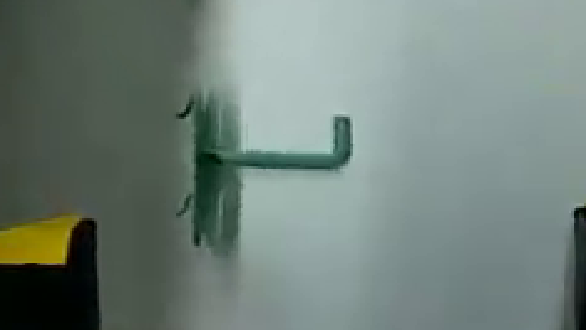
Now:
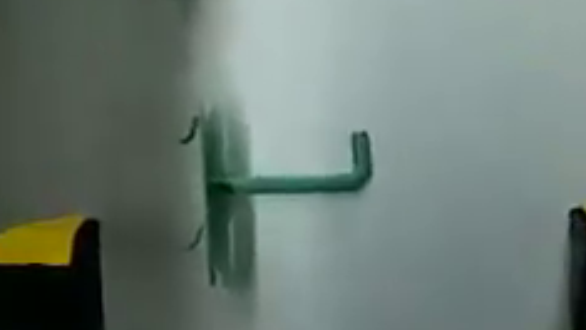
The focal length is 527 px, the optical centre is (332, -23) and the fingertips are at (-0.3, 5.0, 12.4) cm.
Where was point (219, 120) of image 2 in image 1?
[215, 102]
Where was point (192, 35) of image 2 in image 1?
[196, 26]
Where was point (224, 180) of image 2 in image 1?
[214, 152]
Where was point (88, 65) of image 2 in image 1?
[100, 50]
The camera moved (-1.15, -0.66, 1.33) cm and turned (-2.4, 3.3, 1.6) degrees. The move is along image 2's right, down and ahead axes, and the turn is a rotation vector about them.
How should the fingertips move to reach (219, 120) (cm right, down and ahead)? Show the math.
Same point in image 1: (215, 102)
Lens distortion: small
Without the rotation = (215, 102) rotated by (2.4, -3.3, -1.6) degrees = (187, 84)
Shift in y = 84 - 120 = -36 px
Pixels from centre = 84 - (-23) = 107 px
Depth = (focal length * move down - pixels from centre * move ahead) / shift = (527 * (-0.66) - 107 * 1.33) / (-36) = (-347.82 - 142.31) / (-36) = -490.13 / (-36) = 13.6 cm
Right of the camera: about -3.0 cm
Down from the camera: about 3.9 cm
Offset = (right, down, depth) - fingertips = (-3.0, 3.9, 13.6) - (-0.3, 5.0, 12.4) = (-2.7, -1.1, 1.2) cm
Between the fingers? maybe
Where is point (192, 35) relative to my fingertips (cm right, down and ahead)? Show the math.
Same point in image 1: (196, 26)
Lens distortion: small
Without the rotation = (196, 26) rotated by (2.4, -3.3, -1.6) degrees = (165, 9)
Shift in x = 165 - 192 = -27 px
Pixels from centre = 165 - 332 = -167 px
Depth = (focal length * move right - pixels from centre * move ahead) / shift = (527 * (-1.15) - (-167) * 1.33) / (-27) = (-606.05 - (-222.11)) / (-27) = -383.94 / (-27) = 14.2 cm
Right of the camera = (x - centre x) * depth / focal length = (192 - 332) * 14.2 / 527 = -3.8 cm
Down from the camera = (y - centre y) * depth / focal length = (35 - (-23)) * 14.2 / 527 = 1.6 cm
Offset = (right, down, depth) - fingertips = (-3.8, 1.6, 14.2) - (-0.3, 5.0, 12.4) = (-3.5, -3.4, 1.8) cm
Between the fingers? no
